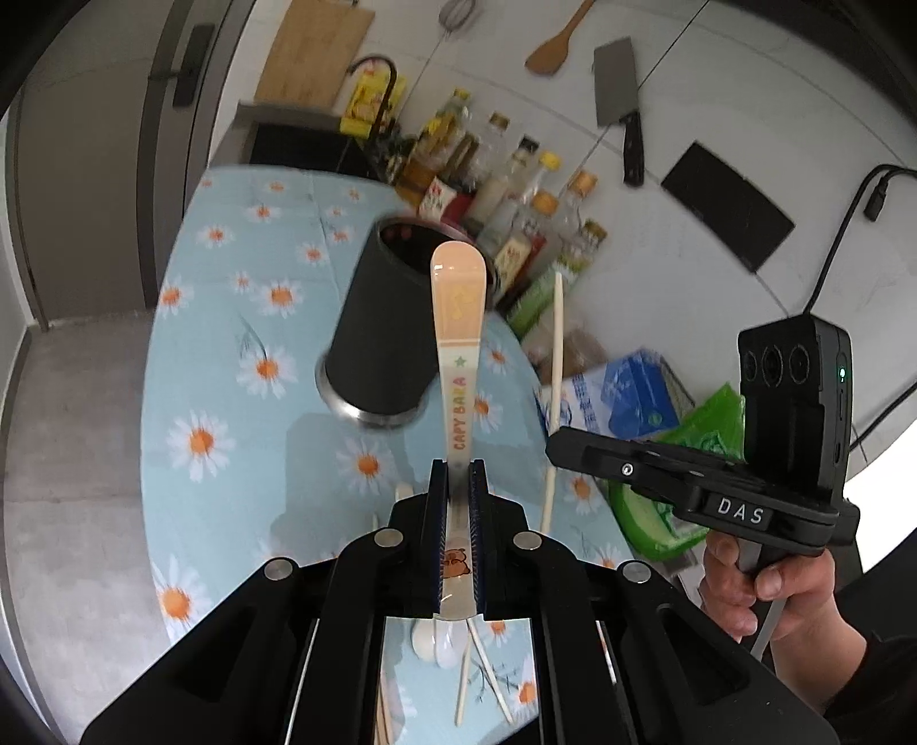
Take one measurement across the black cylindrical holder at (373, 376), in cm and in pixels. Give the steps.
Physical size ≈ 18.8 cm
Opposite edges: (356, 420), (434, 222)
Size in pixels = √((434 − 356)² + (420 − 222)²) = 213 px
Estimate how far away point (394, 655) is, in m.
0.20
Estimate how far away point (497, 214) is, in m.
0.53
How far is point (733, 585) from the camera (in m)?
0.12
